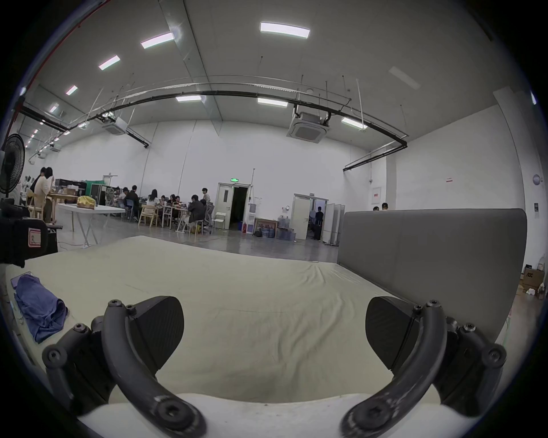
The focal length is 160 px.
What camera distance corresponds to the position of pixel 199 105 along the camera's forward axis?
18.317 feet

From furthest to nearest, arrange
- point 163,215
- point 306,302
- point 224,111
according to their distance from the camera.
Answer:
1. point 224,111
2. point 163,215
3. point 306,302

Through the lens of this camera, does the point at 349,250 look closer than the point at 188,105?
Yes

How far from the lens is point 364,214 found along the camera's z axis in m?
1.135

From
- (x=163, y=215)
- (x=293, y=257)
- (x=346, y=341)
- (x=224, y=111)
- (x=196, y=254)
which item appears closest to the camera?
(x=346, y=341)

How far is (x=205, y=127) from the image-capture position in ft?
22.400

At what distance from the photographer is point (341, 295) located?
748 mm

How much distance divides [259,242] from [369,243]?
14.521ft

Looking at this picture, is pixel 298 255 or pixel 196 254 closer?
pixel 196 254

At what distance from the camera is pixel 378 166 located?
7.177 meters

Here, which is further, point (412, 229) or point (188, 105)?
point (188, 105)

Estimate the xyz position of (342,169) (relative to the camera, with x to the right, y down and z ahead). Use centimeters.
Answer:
(350.6, -255.7, 763.8)

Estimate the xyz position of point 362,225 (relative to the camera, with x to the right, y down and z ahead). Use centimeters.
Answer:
(69.3, 5.1, 115.7)

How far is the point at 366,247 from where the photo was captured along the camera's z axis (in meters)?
1.067

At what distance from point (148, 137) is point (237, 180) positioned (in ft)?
19.810

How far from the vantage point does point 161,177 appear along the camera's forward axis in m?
6.646

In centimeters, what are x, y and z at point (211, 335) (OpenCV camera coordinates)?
(-18.1, 33.6, 36.7)

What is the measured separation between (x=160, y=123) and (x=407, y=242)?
1064.0 centimetres

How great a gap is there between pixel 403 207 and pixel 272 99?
7.145 meters

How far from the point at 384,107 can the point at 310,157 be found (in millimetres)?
4213

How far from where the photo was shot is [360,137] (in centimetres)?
660.3

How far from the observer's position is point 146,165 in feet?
21.348

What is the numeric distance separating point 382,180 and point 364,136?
7.674ft
